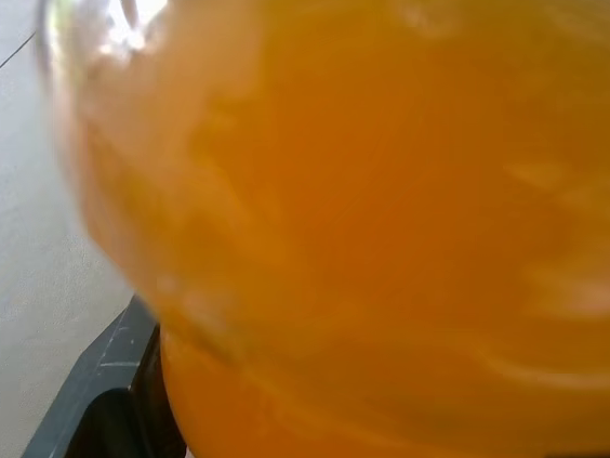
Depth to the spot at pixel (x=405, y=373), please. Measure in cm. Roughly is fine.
11
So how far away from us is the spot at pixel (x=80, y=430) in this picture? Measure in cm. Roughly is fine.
6
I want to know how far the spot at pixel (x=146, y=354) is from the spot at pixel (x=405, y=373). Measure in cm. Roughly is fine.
7
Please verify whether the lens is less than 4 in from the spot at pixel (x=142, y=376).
Yes.
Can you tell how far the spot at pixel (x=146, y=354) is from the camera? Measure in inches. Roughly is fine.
3
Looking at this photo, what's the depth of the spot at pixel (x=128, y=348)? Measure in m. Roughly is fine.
0.07
